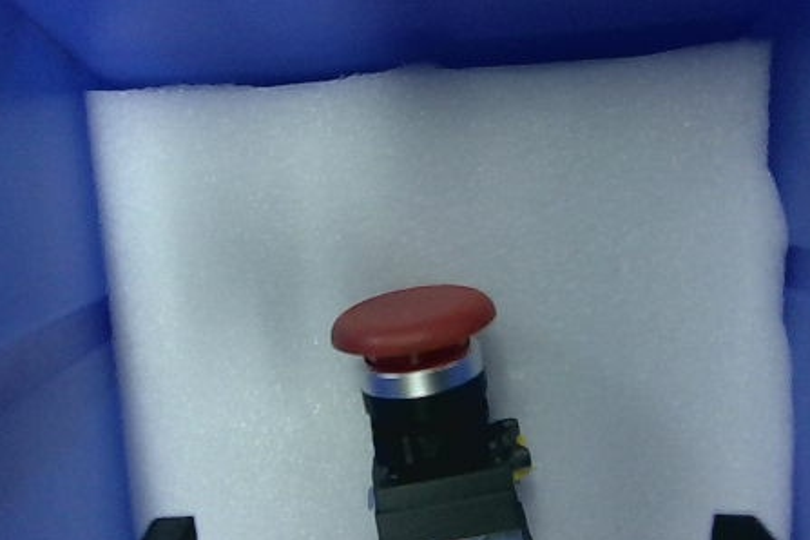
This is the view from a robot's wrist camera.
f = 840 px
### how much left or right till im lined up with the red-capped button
Left 0.4 in

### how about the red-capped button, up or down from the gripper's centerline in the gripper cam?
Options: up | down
up

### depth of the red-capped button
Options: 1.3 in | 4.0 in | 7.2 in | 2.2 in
7.2 in

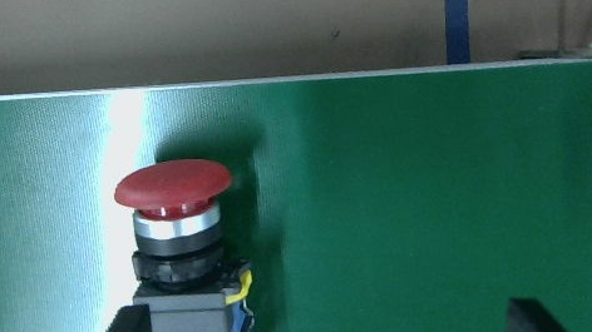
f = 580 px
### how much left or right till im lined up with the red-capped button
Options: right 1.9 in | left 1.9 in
left 1.9 in

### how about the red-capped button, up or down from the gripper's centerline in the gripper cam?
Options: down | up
up

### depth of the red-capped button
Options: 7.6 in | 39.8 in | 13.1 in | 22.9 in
7.6 in

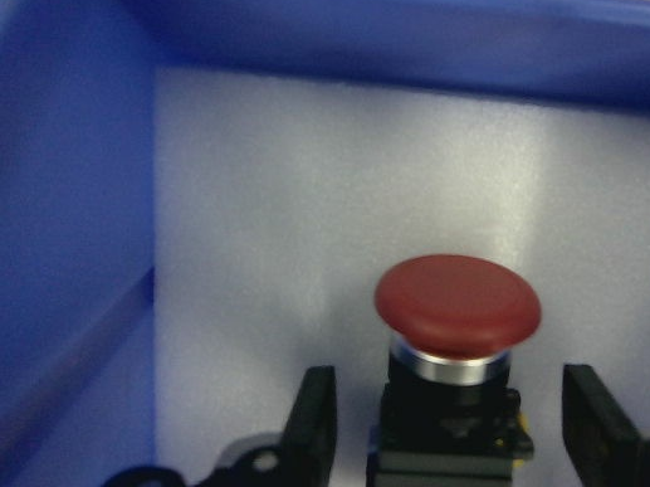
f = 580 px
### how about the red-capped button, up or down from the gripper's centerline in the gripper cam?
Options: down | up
up

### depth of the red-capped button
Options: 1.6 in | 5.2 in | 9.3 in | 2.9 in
5.2 in

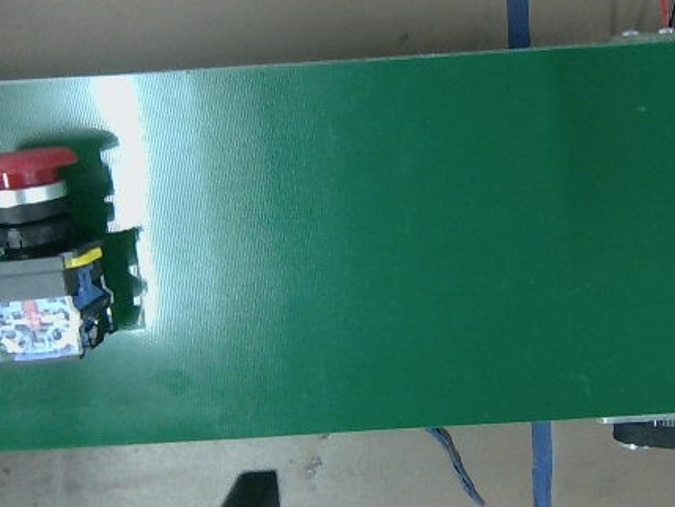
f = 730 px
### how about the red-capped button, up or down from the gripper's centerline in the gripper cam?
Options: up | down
up

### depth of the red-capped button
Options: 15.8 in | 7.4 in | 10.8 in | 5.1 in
10.8 in

